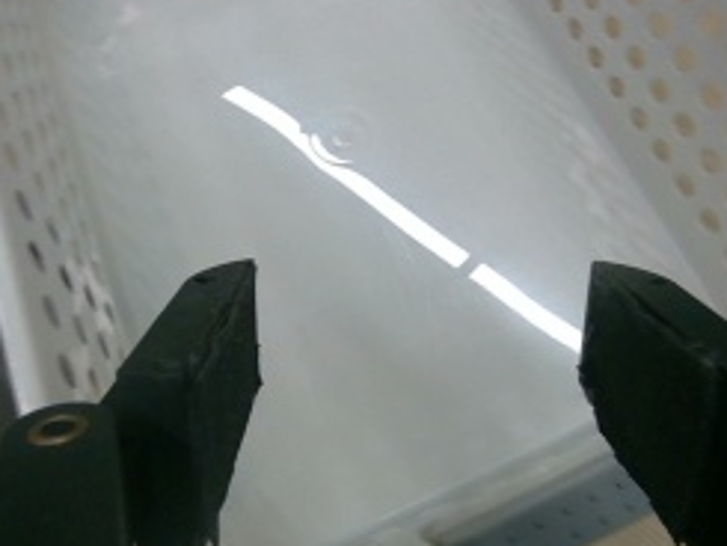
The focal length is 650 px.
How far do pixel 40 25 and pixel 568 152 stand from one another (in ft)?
0.709

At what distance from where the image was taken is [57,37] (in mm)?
263

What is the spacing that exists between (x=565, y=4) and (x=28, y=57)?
20.2cm

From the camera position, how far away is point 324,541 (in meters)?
0.195

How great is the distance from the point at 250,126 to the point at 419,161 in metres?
0.067

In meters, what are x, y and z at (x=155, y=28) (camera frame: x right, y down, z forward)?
(-0.087, -0.102, 0.267)

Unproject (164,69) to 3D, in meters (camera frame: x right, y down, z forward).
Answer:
(-0.080, -0.082, 0.259)

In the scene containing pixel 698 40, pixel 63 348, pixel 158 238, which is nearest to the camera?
pixel 63 348

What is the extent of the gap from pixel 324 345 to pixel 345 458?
37 millimetres

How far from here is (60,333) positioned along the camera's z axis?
0.154 m

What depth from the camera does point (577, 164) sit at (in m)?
0.248

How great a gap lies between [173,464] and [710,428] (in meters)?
0.059

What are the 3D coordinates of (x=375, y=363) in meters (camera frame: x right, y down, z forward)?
(0.004, 0.030, 0.216)

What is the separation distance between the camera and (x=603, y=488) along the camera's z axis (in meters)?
0.128

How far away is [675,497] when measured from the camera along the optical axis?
7.7 centimetres

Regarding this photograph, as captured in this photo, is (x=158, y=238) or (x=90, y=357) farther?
(x=158, y=238)

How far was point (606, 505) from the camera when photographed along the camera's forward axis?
0.416 ft

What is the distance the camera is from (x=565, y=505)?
0.127m

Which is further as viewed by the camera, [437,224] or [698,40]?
[437,224]

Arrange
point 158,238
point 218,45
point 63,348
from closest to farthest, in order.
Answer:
point 63,348
point 158,238
point 218,45

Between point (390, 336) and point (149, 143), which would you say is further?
point (149, 143)

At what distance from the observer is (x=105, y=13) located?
269 millimetres
